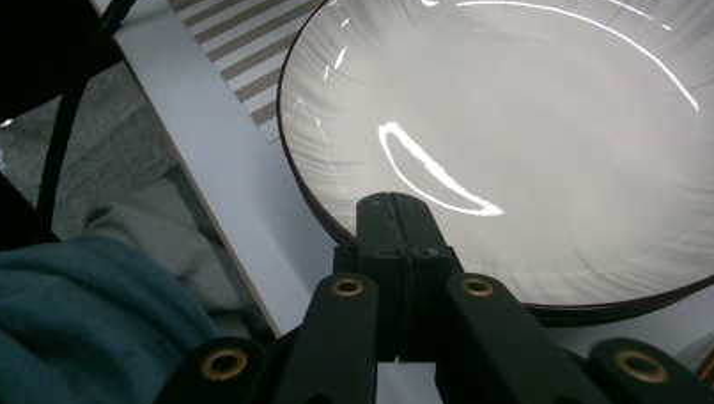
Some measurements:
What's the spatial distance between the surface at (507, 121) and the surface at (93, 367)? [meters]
0.205 meters
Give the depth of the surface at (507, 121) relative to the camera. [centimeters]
17.4 centimeters
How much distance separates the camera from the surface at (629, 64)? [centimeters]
17.0 centimeters
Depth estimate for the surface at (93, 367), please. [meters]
0.156 meters
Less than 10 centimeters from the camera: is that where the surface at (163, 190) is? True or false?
false
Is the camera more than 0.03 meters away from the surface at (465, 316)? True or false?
true
